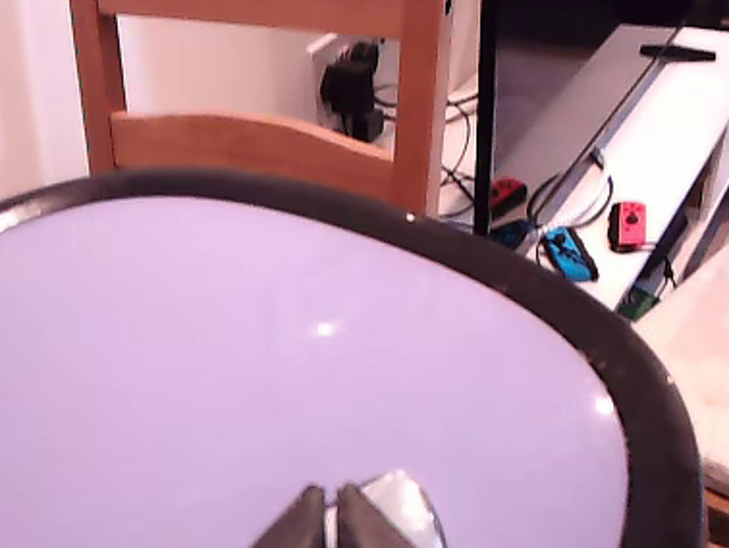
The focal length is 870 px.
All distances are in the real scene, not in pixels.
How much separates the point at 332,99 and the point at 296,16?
0.526 m

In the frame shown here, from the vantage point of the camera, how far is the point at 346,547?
110 millimetres

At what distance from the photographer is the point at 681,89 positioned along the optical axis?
143.8 centimetres

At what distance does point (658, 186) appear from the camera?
119.6cm

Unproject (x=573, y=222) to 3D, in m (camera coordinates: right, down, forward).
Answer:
(0.262, -0.064, 1.131)

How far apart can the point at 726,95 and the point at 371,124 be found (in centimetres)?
60.4

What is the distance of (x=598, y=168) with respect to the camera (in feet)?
4.068

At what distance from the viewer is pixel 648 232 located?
1105mm

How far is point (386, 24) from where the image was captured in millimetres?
612

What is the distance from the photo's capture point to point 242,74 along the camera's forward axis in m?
1.020

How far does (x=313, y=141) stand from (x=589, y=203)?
60.3cm

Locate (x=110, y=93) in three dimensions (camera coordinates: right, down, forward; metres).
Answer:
(-0.215, -0.153, 0.732)

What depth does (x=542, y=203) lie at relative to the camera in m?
1.147

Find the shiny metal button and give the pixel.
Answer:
(404,520)
